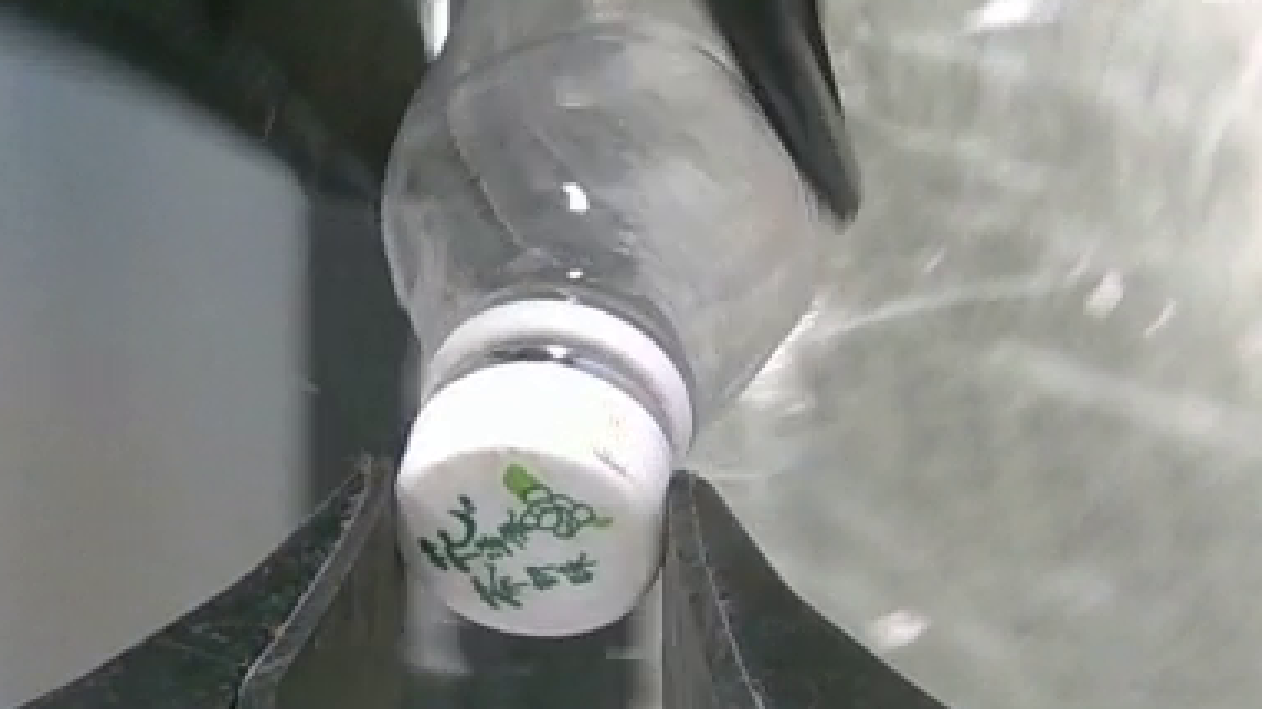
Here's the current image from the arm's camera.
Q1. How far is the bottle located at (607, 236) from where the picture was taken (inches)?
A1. Roughly 6 in

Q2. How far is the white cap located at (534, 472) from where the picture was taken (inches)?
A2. Roughly 5 in

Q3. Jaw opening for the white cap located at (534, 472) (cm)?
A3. Roughly 3 cm

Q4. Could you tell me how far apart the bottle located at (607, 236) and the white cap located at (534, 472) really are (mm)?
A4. Roughly 35 mm

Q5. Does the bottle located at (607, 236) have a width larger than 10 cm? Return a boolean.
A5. False

